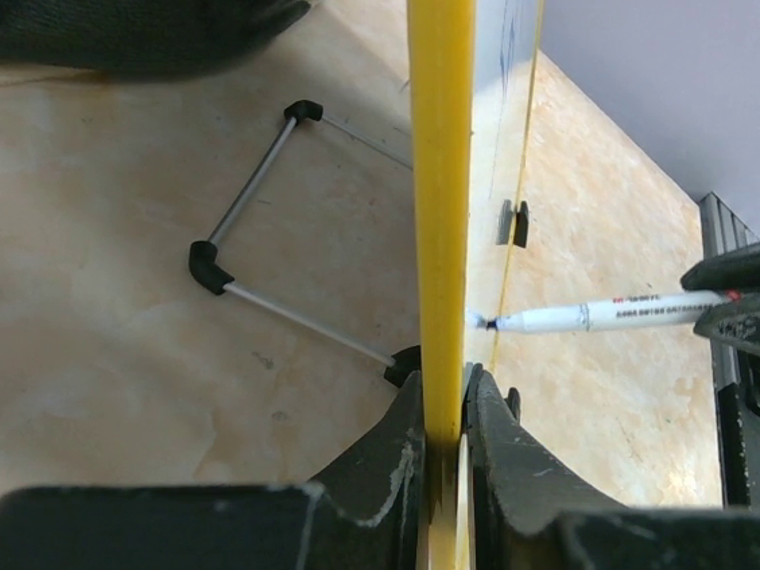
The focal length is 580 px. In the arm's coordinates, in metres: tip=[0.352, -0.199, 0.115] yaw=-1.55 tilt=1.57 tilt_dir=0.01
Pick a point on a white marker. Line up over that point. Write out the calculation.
White marker: pixel (621, 313)
Where the gripper would land: (294, 518)
Gap right in the image ≈ 0.053 m
Gap up in the image ≈ 0.034 m
Image right, in the arm's axes = (cos(yaw), sin(yaw)) = (cos(-1.55), sin(-1.55)) = (0.021, -1.000)
Image up, in the arm's axes = (-sin(yaw), cos(yaw)) = (1.000, 0.021)
Move = gap right × image right + gap up × image up = 0.053 × (0.021, -1.000) + 0.034 × (1.000, 0.021) = (0.035, -0.052) m
Goal = tip + move = (0.352, -0.199) + (0.035, -0.052) = (0.387, -0.251) m
Distance to move = √(0.035² + (-0.052)²) = 0.063 m
Already lined up (within 0.02 m)? 0.063 ≥ 0.02, so no
